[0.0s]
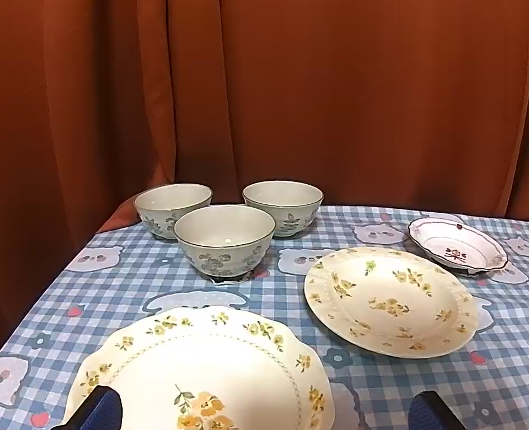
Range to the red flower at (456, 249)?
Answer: That's 20.8 in.
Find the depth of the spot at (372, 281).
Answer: Around 16.7 in.
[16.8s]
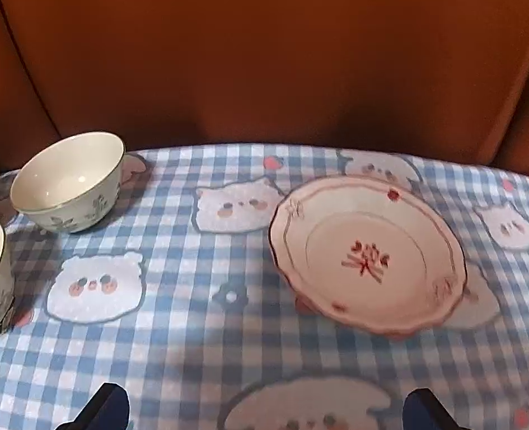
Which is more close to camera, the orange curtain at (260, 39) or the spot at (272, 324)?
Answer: Going with the spot at (272, 324).
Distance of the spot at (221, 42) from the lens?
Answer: It's about 13.4 in away.
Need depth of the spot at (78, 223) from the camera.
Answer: It's roughly 11.4 in from the lens.
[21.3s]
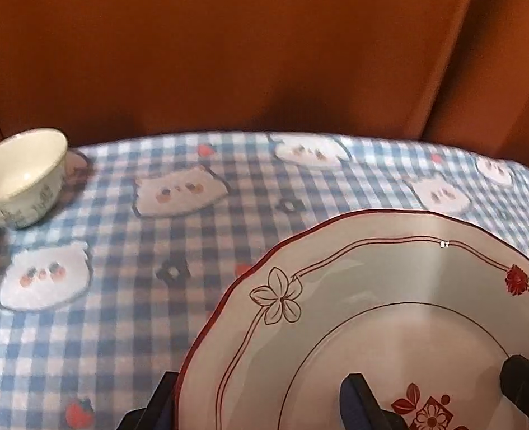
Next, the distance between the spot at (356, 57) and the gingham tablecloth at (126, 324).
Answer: Roughly 15.7 in.
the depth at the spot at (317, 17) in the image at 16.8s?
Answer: About 12.6 in from the camera.
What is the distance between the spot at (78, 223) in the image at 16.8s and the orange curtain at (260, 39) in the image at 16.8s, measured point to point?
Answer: About 10.3 in, straight-line.
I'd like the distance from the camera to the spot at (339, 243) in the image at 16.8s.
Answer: 12.5 in, roughly.
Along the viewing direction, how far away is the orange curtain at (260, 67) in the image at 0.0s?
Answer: 22.4 in or so.
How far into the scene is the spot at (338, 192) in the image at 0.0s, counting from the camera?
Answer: The camera is 26.8 in from the spot at (338, 192) in the image at 0.0s.
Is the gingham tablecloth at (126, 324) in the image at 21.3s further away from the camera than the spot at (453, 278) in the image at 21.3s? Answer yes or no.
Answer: Yes.
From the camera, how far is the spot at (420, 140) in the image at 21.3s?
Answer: 20.3 in from the camera.
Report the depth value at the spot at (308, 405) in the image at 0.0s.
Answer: About 9.3 in.
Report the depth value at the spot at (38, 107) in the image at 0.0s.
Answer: Around 21.0 in.
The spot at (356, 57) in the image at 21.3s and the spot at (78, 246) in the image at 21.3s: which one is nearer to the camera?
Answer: The spot at (78, 246) in the image at 21.3s sits closer.
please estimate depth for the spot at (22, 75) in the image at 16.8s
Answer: I'd estimate 12.6 in.
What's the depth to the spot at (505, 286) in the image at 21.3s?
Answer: About 4.9 in.
